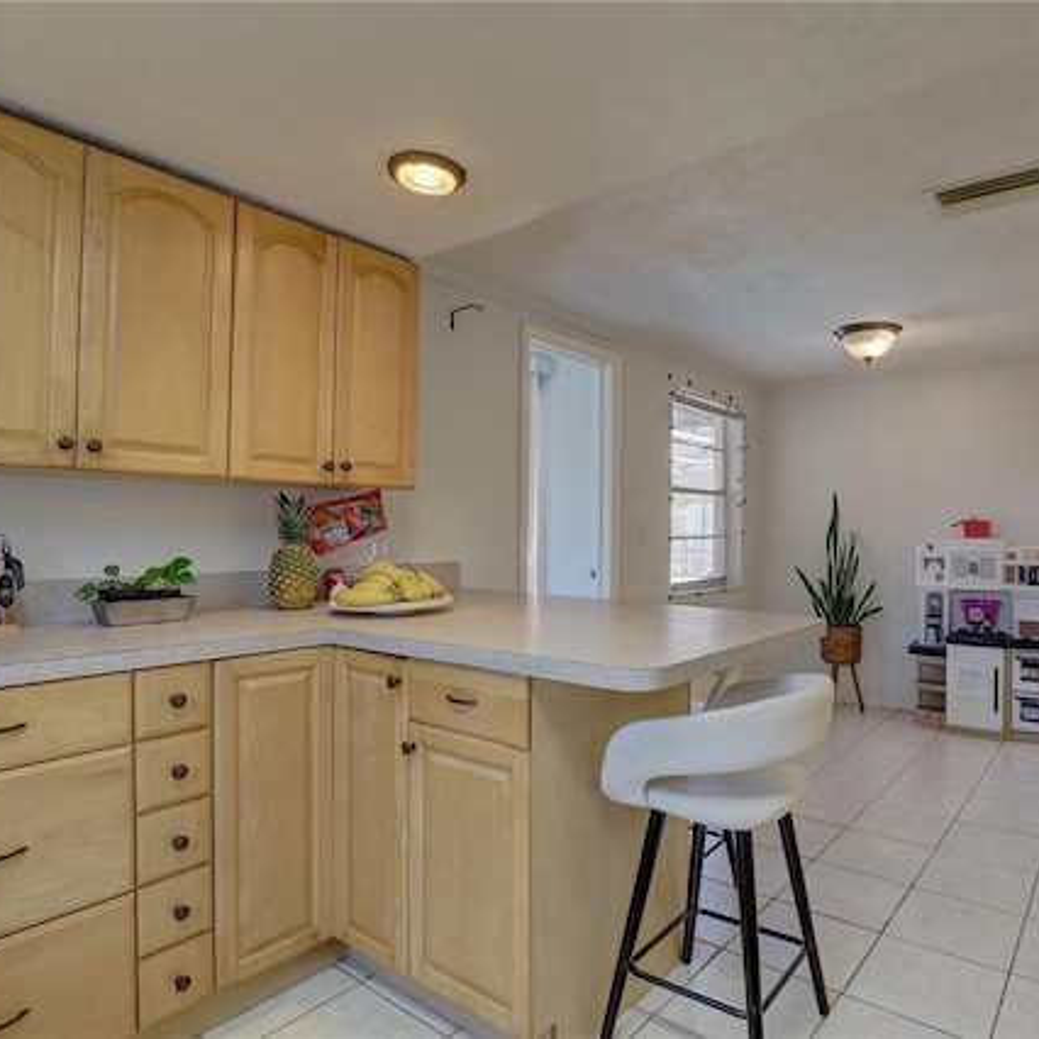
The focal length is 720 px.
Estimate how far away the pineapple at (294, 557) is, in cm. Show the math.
Edges: (292, 493), (292, 610)
Physical size ≈ 36.1 cm
Size in the image = 610 - 493 = 117 px
Distance = focal length * physical size / size in the image = 720 * 36.1 / 117 = 222.2 cm
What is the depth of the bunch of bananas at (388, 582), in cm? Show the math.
Edges: (330, 597), (443, 586)
Physical size ≈ 33.6 cm
Size in the image = sqrt((443 - 330)^2 + (597 - 586)^2) = 114 px
Distance = focal length * physical size / size in the image = 720 * 33.6 / 114 = 212.2 cm
